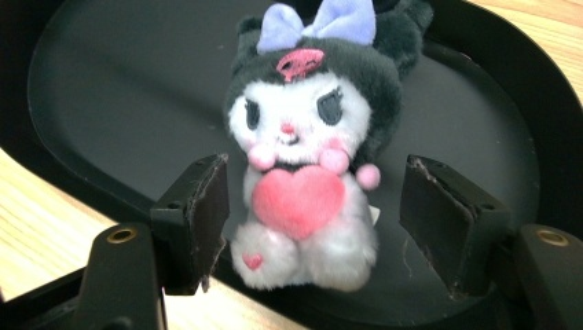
(1) distance camera point (x=135, y=125)
Give it in m. Just the number.
Solution: 0.166
(2) Which sits in front relative to the camera, point (x=396, y=220) or point (x=69, y=139)?
Solution: point (x=396, y=220)
(3) Guess how far point (x=557, y=138) is from the lens. Give it in m. Just the number.
Solution: 0.129
(4) For this image, determine the depth of point (x=158, y=205). Give it in m. Just the number.
Solution: 0.068
(5) How far back from the lens is point (x=212, y=206) (m)? Just the number.
Solution: 0.081
